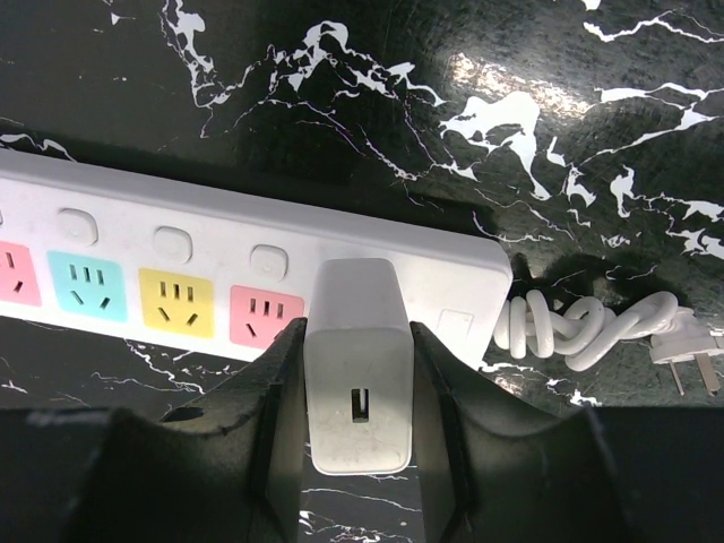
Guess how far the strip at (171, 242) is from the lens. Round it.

The strip at (171, 242) sits about 19 centimeters away.

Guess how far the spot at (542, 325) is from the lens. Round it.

The spot at (542, 325) sits about 20 centimeters away.

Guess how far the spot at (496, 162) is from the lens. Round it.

The spot at (496, 162) sits about 19 centimeters away.

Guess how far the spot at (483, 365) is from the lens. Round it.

The spot at (483, 365) sits about 25 centimeters away.

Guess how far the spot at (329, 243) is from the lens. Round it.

The spot at (329, 243) sits about 18 centimeters away.

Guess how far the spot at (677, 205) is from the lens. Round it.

The spot at (677, 205) sits about 19 centimeters away.

